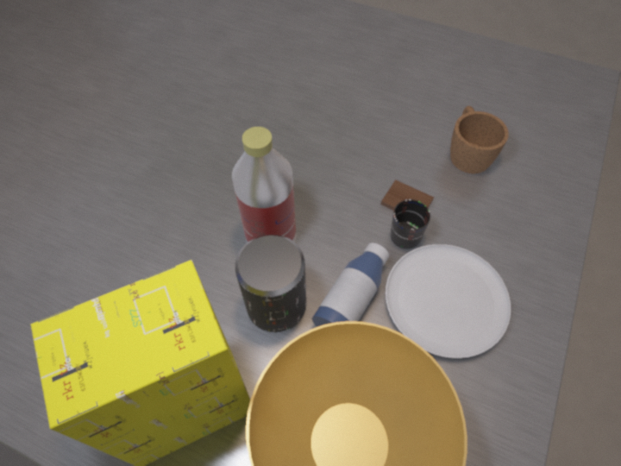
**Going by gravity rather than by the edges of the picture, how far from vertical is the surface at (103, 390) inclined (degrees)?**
90 degrees

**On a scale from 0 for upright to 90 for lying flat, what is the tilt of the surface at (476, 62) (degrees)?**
90 degrees

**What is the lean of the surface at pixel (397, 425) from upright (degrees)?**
46 degrees

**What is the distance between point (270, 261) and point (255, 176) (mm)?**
91mm

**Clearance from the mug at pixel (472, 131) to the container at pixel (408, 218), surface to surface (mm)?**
115mm

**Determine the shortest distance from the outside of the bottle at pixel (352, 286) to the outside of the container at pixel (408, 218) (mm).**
31mm

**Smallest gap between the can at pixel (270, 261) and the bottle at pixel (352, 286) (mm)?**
14mm

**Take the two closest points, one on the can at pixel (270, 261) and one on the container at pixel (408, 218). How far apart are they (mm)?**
137mm

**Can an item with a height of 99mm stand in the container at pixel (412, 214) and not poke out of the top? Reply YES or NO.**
NO

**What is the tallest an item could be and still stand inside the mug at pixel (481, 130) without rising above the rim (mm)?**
54mm

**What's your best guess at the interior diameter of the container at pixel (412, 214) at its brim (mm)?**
44mm

